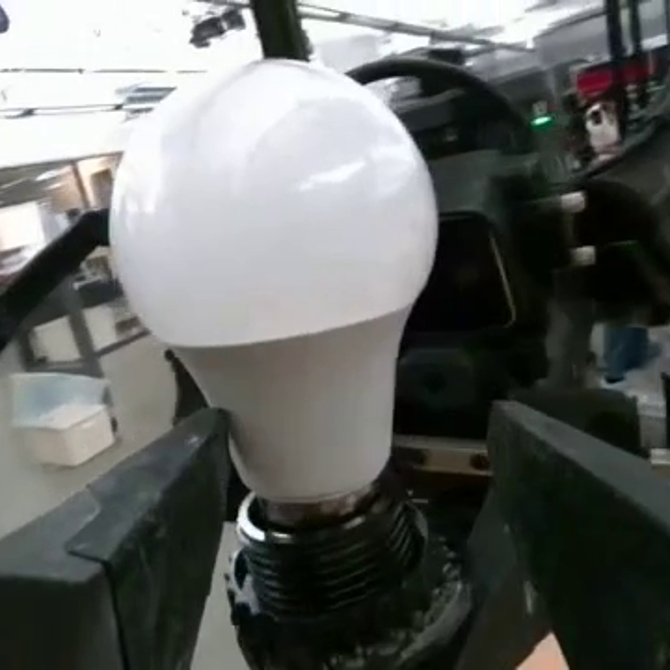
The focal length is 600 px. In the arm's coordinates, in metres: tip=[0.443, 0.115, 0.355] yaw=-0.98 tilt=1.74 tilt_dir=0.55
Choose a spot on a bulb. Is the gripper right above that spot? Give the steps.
Bulb: pixel (274, 211)
Going straight down, the gripper lands at: (370, 458)
Gap right in the image ≈ -0.007 m
Gap up in the image ≈ -0.014 m, ignoring height (the point only appears above the landing spot because of the viewpoint)
Image right, in the arm's axes = (cos(yaw), sin(yaw)) = (cos(-0.98), sin(-0.98)) = (0.557, -0.830)
Image up, in the arm's axes = (-sin(yaw), cos(yaw)) = (0.830, 0.557)
Move = gap right · image right + gap up · image up = -0.007 · (0.557, -0.830) + (-0.014) · (0.830, 0.557) = (-0.016, -0.002) m
New position = tip + move = (0.443, 0.115) + (-0.016, -0.002) = (0.427, 0.113) m
Distance to move = √((-0.016)² + (-0.002)²) = 0.016 m
Lined up (within 0.02 m)? 0.016 < 0.02, so yes
